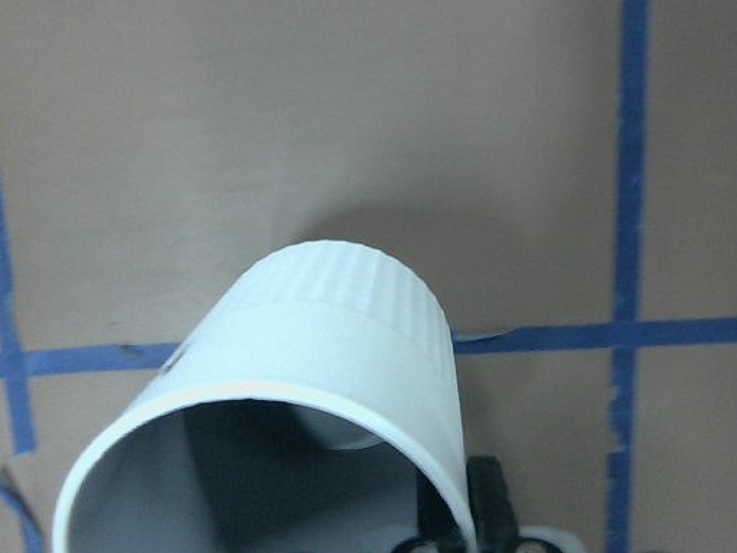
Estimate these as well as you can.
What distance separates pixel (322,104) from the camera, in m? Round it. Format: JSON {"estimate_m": 0.25}
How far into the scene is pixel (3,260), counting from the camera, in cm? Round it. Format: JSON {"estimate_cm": 27}
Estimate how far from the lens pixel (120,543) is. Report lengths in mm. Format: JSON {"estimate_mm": 155}
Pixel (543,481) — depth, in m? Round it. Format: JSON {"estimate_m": 0.27}
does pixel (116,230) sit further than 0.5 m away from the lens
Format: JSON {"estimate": false}
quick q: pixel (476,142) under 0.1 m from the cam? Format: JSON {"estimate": false}
